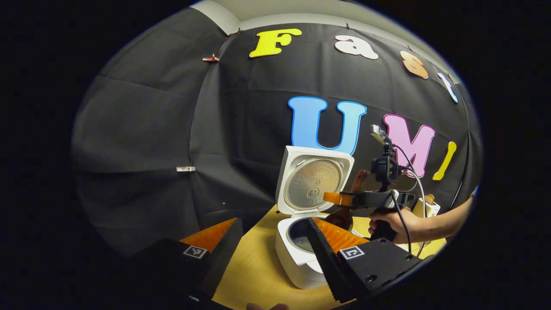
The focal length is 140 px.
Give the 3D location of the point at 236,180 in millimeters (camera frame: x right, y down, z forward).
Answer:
(-222, 135, 750)

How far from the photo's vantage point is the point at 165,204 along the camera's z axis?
47.6 centimetres

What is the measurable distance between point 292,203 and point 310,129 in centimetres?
35.0

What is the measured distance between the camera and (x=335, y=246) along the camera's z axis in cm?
7.8

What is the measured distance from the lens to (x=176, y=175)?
0.547 meters

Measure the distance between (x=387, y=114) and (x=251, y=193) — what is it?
84.4 cm

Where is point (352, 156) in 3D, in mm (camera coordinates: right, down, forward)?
(339, -17, 541)

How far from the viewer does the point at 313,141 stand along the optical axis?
0.571m

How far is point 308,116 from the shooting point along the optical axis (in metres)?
0.550

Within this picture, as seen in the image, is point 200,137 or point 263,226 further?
point 200,137

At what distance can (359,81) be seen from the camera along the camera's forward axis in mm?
436

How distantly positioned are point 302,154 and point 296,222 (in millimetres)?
241

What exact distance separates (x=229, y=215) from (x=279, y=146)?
1.859 feet

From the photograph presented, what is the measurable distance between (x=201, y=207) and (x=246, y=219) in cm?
29.4

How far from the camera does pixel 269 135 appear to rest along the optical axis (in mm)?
636

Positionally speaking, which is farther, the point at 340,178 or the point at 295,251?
the point at 340,178

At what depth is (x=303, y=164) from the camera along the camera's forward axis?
0.368 m

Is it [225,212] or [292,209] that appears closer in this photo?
[292,209]

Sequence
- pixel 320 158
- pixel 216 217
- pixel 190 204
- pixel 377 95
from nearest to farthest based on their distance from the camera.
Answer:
pixel 320 158 < pixel 377 95 < pixel 190 204 < pixel 216 217

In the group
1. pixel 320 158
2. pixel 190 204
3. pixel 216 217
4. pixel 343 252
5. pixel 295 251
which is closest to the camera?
pixel 343 252

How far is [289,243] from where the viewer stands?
0.296 metres

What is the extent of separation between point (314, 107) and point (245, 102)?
0.333m

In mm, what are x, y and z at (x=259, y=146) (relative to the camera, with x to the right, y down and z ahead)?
(-78, -74, 668)
